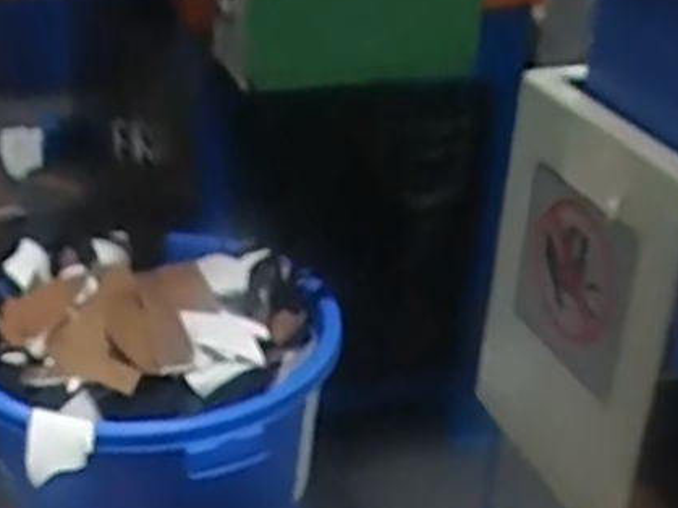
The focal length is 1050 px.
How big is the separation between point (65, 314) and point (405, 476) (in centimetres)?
84.0

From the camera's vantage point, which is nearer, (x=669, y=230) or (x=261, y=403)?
(x=669, y=230)

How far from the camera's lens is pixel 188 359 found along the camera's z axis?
63.17 inches

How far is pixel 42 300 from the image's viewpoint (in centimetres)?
164.0

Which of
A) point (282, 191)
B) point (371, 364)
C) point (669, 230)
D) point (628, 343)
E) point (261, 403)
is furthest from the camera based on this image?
point (371, 364)

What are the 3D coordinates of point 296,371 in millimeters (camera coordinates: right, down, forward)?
(-59, 164, 1474)

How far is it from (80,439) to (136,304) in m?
0.365

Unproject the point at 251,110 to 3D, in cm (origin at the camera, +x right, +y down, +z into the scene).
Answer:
(-13.7, -22.5, 165.7)

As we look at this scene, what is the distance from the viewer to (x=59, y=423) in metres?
1.350

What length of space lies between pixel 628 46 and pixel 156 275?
1.151 metres

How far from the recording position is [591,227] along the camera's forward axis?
68.5 cm

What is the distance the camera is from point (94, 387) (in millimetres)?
1450

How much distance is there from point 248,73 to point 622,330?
1015mm

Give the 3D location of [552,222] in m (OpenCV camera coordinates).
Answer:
(0.145, -0.021, 0.733)

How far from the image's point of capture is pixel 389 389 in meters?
2.122

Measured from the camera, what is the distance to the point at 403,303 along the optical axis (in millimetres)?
2048

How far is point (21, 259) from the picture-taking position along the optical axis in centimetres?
186.0

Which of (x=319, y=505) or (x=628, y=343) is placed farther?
(x=319, y=505)

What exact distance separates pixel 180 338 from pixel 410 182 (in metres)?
0.507

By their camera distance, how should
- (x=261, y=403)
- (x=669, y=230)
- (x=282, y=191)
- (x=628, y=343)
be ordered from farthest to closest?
(x=282, y=191), (x=261, y=403), (x=628, y=343), (x=669, y=230)

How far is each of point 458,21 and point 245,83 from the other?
1.070ft

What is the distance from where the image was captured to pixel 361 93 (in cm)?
164.3

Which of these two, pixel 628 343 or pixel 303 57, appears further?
pixel 303 57
